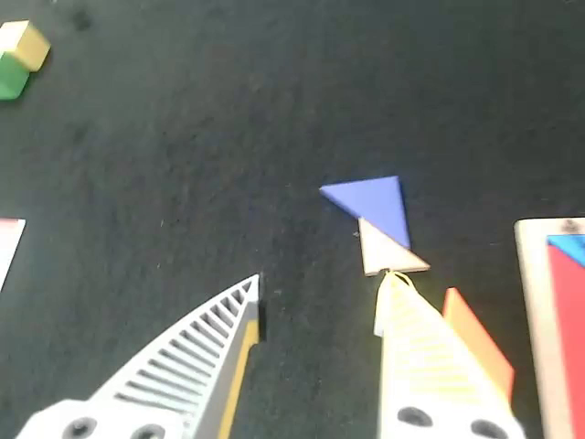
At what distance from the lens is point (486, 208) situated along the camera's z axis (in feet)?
0.79

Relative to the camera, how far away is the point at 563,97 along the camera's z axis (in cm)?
25.4

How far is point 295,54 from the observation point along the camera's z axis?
0.32m

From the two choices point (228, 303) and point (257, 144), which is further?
point (257, 144)

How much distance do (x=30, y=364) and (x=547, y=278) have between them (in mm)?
320

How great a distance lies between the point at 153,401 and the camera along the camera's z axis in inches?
3.09

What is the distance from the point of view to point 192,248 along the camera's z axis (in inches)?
10.91

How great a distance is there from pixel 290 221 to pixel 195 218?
0.07 metres

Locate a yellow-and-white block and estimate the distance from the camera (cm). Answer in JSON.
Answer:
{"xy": [26, 41], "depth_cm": 36.0}

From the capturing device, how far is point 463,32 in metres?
0.29

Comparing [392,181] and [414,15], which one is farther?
[414,15]

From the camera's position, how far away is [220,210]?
0.925ft

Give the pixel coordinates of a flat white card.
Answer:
[7,251]

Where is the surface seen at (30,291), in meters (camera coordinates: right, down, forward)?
(-0.180, 0.055, 0.298)

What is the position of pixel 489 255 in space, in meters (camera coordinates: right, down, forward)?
(0.115, 0.023, 0.232)

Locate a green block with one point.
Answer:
(11,81)

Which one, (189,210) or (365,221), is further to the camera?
(189,210)

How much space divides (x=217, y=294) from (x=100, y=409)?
0.19 metres

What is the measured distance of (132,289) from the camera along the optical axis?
27.8cm

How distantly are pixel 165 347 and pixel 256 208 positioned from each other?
0.610 feet
